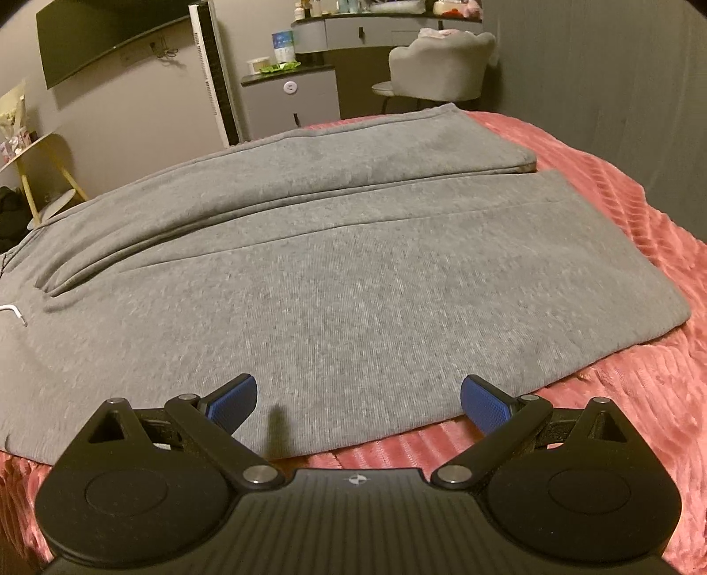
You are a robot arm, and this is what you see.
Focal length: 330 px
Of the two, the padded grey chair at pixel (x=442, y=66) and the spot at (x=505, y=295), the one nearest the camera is the spot at (x=505, y=295).
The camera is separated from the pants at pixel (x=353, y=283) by 23 centimeters.
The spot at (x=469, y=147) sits 35 centimeters from the camera.
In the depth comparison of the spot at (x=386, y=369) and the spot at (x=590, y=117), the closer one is the spot at (x=386, y=369).
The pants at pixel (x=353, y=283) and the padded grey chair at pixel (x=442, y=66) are 132 centimeters apart.
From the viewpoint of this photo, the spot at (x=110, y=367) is 19 centimeters away.
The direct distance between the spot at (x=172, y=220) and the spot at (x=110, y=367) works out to 17 centimeters.
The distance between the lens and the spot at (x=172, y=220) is 29 centimeters.
